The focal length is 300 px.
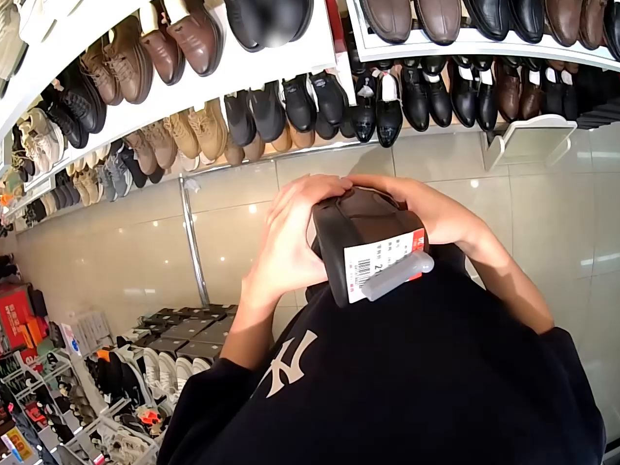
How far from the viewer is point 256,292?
0.336 meters

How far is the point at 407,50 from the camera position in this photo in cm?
53.5

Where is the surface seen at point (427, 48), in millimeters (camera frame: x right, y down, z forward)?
(252, -402, 526)

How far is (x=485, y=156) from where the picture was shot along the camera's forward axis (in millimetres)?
1264

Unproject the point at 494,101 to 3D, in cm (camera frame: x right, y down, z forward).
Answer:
(71.0, -51.4, 91.5)

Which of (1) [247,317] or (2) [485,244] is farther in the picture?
(1) [247,317]

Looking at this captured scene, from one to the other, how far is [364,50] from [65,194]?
2.158 metres

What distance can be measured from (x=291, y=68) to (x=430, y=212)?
32.22 inches

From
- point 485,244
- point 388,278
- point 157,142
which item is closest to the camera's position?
point 388,278

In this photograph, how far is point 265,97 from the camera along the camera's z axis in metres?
0.925

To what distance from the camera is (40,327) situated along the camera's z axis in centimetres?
291.9

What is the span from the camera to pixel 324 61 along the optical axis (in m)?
0.575

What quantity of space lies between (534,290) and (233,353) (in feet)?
1.341

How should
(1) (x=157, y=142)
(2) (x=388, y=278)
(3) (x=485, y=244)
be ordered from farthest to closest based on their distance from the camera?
(1) (x=157, y=142) → (3) (x=485, y=244) → (2) (x=388, y=278)

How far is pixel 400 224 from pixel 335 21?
0.889 metres

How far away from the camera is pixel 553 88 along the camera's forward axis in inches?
31.63

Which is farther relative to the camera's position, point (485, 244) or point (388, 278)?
point (485, 244)

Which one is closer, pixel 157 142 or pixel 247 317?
pixel 247 317

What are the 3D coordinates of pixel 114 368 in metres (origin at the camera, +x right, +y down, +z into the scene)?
(-1.009, 0.687, 1.178)

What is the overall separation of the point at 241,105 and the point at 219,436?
38.54 inches

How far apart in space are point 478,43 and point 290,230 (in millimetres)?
603

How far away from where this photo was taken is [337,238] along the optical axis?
21.6 centimetres

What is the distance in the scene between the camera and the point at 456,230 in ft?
0.958
